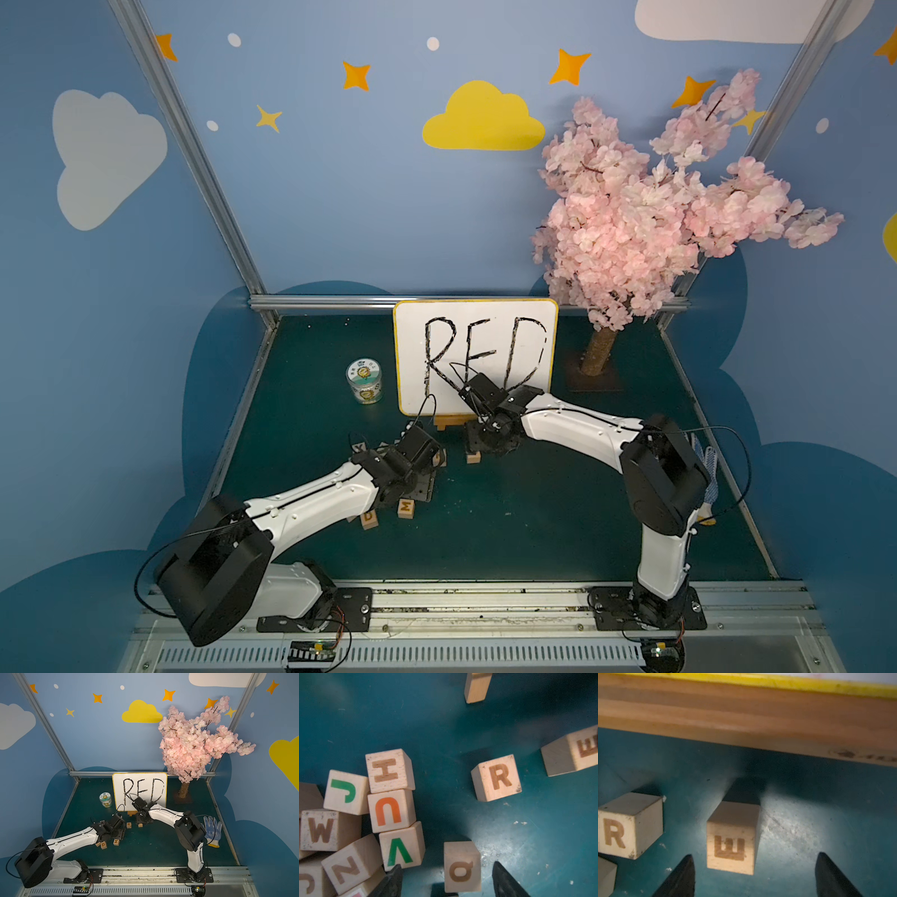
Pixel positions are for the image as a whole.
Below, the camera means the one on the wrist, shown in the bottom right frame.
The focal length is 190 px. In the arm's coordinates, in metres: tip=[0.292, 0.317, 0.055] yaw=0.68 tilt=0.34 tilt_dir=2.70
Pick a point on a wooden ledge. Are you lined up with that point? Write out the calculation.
Wooden ledge: pixel (743, 720)
Where the gripper would land: (754, 853)
Error right in the picture: about -0.001 m
Error up in the picture: about 0.069 m
Picture right, in the arm's axes = (cos(yaw), sin(yaw)) = (cos(0.68), sin(0.68)) = (0.778, 0.629)
Picture up, in the arm's axes = (-sin(yaw), cos(yaw)) = (-0.629, 0.778)
Move = error right * picture right + error up * picture up = -0.001 * (0.778, 0.629) + 0.069 * (-0.629, 0.778) = (-0.044, 0.053) m
New position = tip + move = (0.292, 0.317) + (-0.044, 0.053) = (0.248, 0.370) m
Distance to move = sqrt((-0.044)^2 + 0.053^2) = 0.069 m
Lined up (within 0.02 m)? 0.069 >= 0.02, so no
